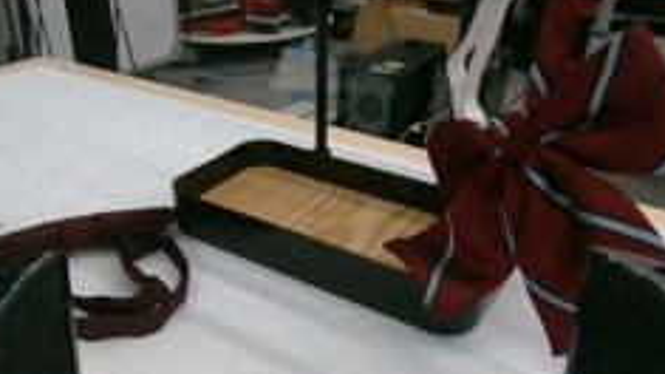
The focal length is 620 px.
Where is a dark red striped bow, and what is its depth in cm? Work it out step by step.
Position in the image: (533, 208)
Edges: (450, 315), (662, 60)
Span in the image = sqrt((662 - 450)^2 + (315 - 60)^2) = 332 px
Actual span: about 13.0 cm
Depth = focal length * actual span / span in the image = 620 * 13.0 / 332 = 24.3 cm
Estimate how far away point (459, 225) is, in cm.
28.3
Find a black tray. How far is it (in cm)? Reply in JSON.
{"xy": [338, 270], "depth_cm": 32.1}
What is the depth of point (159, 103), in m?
0.597
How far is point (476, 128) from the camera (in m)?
0.288
